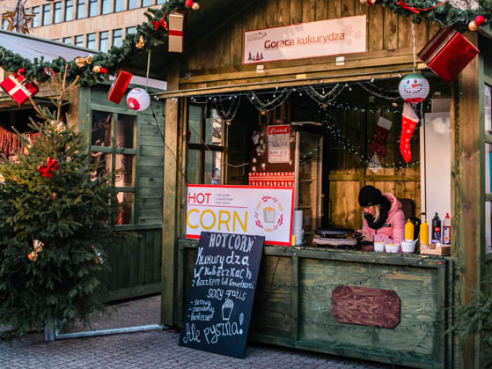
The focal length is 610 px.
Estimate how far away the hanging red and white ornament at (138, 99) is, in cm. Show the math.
Opposite edges: (126, 99), (150, 99)
Physical size ≈ 25.7 cm
Size in the image = 150 - 126 = 24 px
Distance from the camera = focal length · physical size / size in the image = 610 · 25.7 / 24 = 653.2 cm
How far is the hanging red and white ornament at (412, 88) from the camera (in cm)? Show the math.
Opposite edges: (398, 88), (430, 88)
Physical size ≈ 26.7 cm
Size in the image = 430 - 398 = 32 px
Distance from the camera = focal length · physical size / size in the image = 610 · 26.7 / 32 = 509.0 cm
